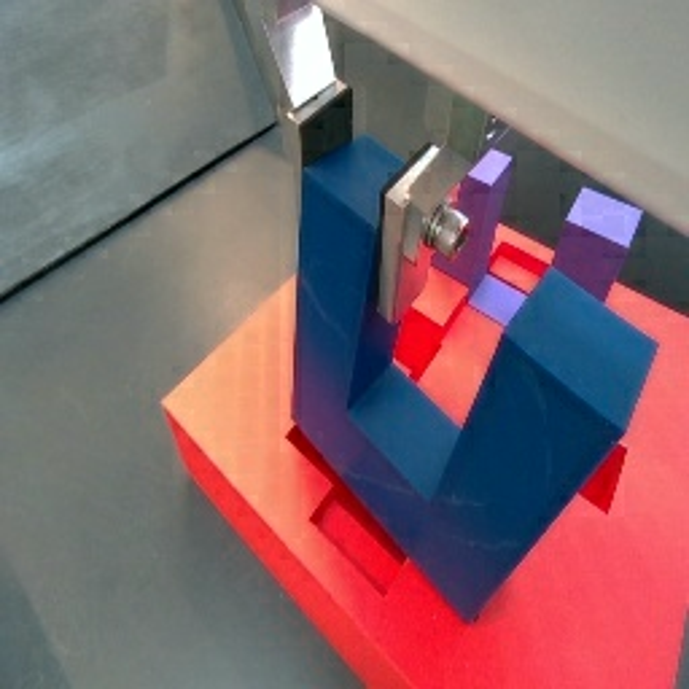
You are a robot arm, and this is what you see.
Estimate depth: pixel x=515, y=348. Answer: Depth: 0.103 metres.
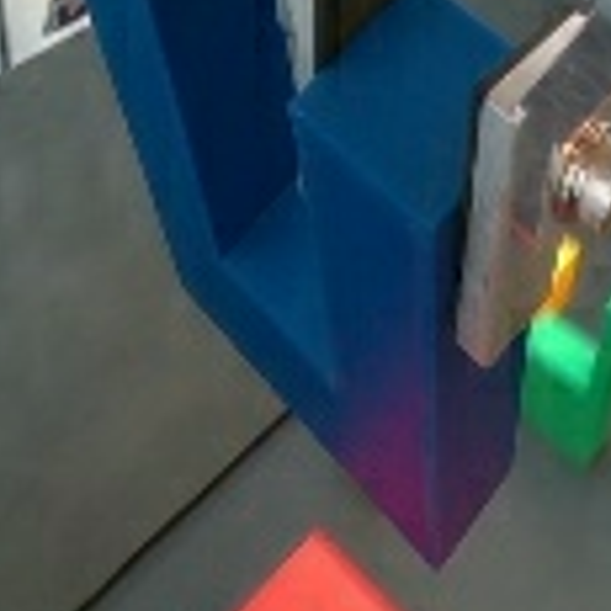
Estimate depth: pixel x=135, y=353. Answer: Depth: 0.483 metres.
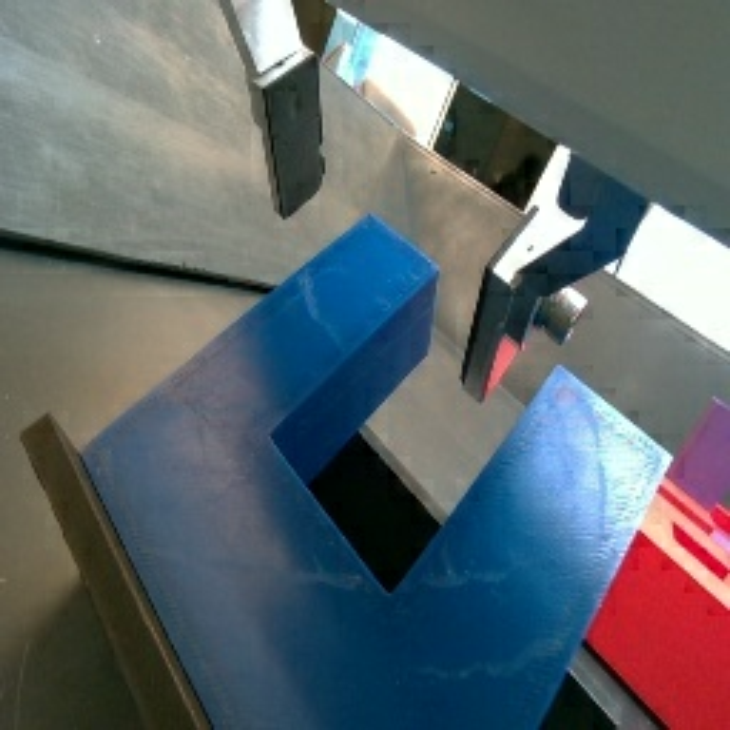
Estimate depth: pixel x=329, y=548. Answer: Depth: 0.091 metres.
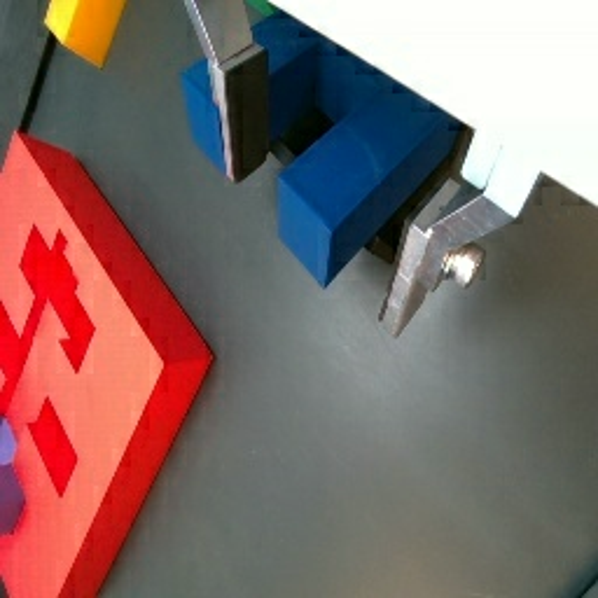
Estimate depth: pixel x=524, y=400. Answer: Depth: 0.187 metres.
